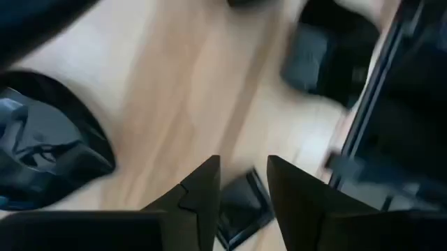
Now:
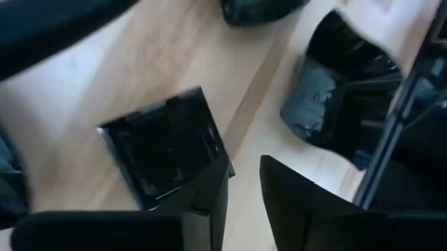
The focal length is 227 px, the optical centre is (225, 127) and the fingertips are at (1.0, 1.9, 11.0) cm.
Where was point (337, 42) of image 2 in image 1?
[327, 7]
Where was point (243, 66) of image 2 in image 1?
[245, 41]
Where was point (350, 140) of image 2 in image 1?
[342, 87]
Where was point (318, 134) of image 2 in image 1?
[314, 85]
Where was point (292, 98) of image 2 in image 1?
[289, 60]
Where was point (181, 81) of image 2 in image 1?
[197, 62]
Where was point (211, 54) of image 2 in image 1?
[219, 35]
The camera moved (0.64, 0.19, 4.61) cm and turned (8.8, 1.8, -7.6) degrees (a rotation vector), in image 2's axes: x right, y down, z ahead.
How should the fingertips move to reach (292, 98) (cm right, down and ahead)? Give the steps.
Match in image 1: (289, 60)
Lens distortion: small, but there's too little parallax to triangulate reliably
Depth by eye ≈ 15.1 cm
Right of the camera = (x - centre x) × depth / focal length = (292 - 225) × 15.1 / 227 = 4.5 cm
Down from the camera = (y - centre y) × depth / focal length = (98 - 127) × 15.1 / 227 = -1.9 cm
From the fingertips = (right, down, depth) - fingertips = (4.5, -1.9, 15.1) - (1.0, 1.9, 11.0) = (3.5, -3.8, 4.1) cm
Is that point where the fingertips would close? no
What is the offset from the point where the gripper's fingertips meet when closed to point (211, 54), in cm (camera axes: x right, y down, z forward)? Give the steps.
Match in image 1: (219, 35)
Lens distortion: small
With the camera's turn undone = (219, 35) rotated by (-8.8, -1.8, 7.6) degrees = (222, 73)
Shift in y = 73 - 54 = 19 px
Pixels from centre = 73 - 127 = -54 px
Depth = (focal length × move down - pixels from centre × move ahead) / shift = (227 × 0.19 - (-54) × 4.61) / 19 = (43.13 - (-248.94)) / 19 = 292.07 / 19 = 15.4 cm
Right of the camera = (x - centre x) × depth / focal length = (211 - 225) × 15.4 / 227 = -0.9 cm
Down from the camera = (y - centre y) × depth / focal length = (54 - 127) × 15.4 / 227 = -5.0 cm
From the fingertips = (right, down, depth) - fingertips = (-0.9, -5.0, 15.4) - (1.0, 1.9, 11.0) = (-1.9, -6.9, 4.4) cm
Is that point where the fingertips would close? no
